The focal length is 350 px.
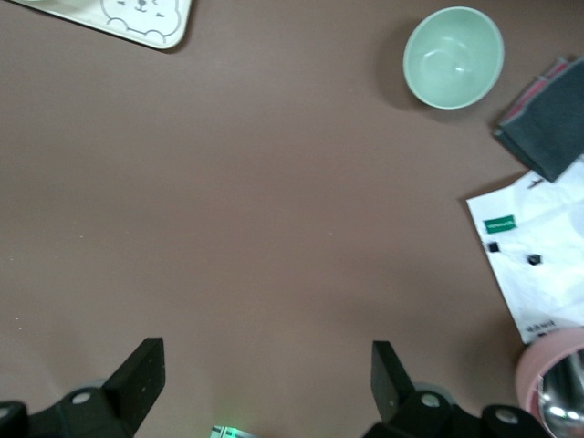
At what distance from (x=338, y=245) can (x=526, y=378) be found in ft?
1.099

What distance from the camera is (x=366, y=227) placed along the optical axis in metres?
0.550

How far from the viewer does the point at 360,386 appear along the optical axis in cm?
61.3

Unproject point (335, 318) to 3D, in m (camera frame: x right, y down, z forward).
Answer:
(0.068, 0.162, 0.587)

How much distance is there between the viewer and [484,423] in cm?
9.7

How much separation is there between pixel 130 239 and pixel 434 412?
57.0 centimetres

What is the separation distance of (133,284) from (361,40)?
0.525 metres

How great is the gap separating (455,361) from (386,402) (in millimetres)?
552

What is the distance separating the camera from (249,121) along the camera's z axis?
0.526 metres

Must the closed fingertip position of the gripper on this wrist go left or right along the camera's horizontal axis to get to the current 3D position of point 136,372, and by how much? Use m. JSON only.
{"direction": "left", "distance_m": 0.045}

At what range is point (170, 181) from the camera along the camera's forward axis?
552 mm

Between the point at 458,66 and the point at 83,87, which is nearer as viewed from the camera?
the point at 458,66

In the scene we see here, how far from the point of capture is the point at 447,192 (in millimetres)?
530

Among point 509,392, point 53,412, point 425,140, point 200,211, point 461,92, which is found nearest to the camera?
point 53,412

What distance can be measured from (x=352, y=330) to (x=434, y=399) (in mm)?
508

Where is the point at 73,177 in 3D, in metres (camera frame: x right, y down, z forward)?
(-0.352, -0.069, 0.558)

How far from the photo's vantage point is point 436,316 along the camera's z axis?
0.575m

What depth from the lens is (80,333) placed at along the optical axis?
2.048ft

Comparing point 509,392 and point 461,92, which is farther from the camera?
point 509,392

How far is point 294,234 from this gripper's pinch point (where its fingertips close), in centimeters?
39.8

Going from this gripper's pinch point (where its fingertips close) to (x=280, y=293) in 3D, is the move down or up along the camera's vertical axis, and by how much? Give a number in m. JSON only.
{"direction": "down", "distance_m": 0.060}

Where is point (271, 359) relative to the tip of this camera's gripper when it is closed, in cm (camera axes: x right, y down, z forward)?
(-2.9, 18.1, 44.8)

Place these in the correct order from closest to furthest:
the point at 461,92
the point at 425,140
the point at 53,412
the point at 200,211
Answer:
1. the point at 53,412
2. the point at 461,92
3. the point at 425,140
4. the point at 200,211

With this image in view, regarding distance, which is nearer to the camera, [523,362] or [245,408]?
[523,362]

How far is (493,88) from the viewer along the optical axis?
1.625 ft

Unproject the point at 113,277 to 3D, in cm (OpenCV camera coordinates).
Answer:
(-30.7, 9.7, 59.6)

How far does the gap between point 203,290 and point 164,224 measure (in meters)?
0.126
